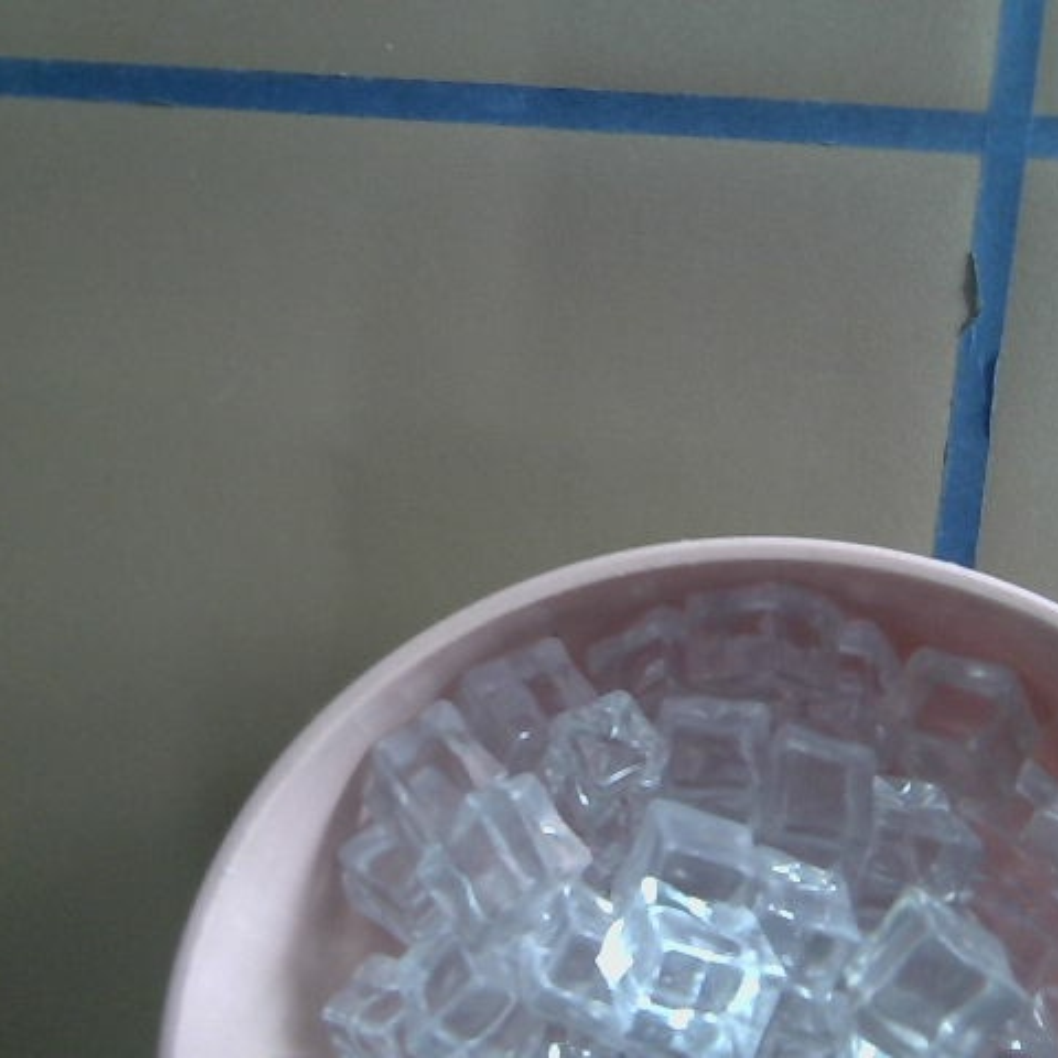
1. Estimate the ice at [816, 792]'s real width, not how big it looks in the image. Answer in a sentence.
A gripper closing on the ice at [816, 792] needs an opening of about 0.022 m.
